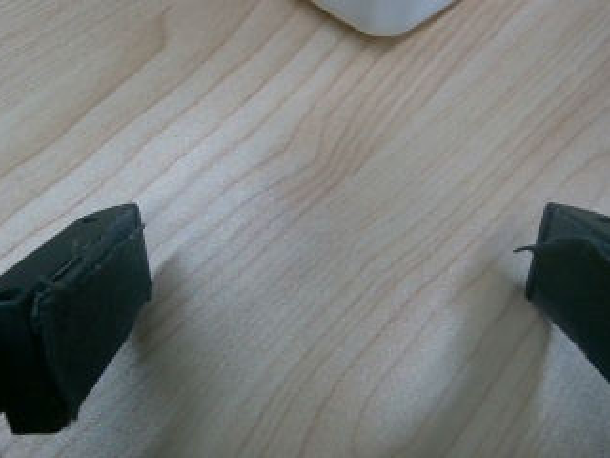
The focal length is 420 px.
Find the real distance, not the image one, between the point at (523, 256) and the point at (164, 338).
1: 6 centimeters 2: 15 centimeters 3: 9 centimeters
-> 3: 9 centimeters
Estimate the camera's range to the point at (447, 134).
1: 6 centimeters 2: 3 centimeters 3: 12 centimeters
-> 3: 12 centimeters
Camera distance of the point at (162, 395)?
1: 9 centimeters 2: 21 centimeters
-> 1: 9 centimeters
